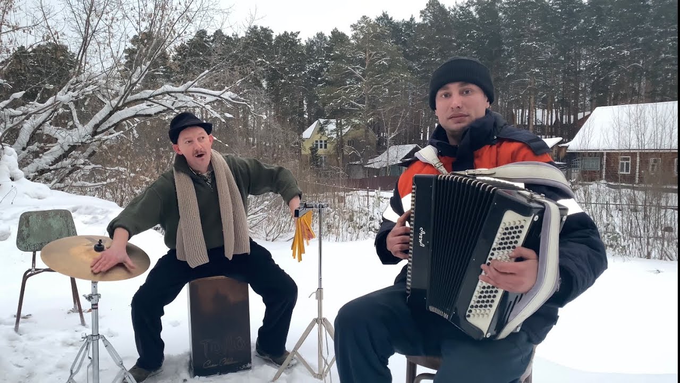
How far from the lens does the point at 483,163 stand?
187 centimetres

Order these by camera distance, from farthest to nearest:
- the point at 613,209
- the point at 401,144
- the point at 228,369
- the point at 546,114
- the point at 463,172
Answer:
the point at 401,144, the point at 546,114, the point at 613,209, the point at 228,369, the point at 463,172

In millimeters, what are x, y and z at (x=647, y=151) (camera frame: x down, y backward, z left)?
(-613, -6828, -4697)

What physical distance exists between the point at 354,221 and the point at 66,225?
5.31 meters

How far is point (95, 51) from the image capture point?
725cm

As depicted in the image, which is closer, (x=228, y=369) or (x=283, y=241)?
(x=228, y=369)

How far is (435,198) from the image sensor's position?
1.60 meters

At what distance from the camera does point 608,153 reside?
786 cm

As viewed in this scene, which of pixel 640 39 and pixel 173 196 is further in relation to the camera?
pixel 640 39

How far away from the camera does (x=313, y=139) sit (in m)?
22.7

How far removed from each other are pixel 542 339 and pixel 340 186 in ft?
21.9

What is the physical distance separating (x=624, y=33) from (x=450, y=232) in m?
12.0

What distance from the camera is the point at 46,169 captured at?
7094mm

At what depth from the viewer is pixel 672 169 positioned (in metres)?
6.11

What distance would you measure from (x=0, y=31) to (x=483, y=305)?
749 cm

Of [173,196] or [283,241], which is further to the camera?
[283,241]

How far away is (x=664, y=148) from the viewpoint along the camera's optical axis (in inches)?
257

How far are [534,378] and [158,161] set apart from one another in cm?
674

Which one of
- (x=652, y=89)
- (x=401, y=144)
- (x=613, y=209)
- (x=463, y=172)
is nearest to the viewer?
(x=463, y=172)

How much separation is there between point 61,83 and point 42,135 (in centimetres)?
106

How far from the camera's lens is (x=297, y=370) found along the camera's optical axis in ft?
8.26

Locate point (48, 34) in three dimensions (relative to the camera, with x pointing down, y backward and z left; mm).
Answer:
(-2402, -6859, 4473)

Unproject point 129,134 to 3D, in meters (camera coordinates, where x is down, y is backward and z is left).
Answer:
(-1.06, -8.28, 3.90)
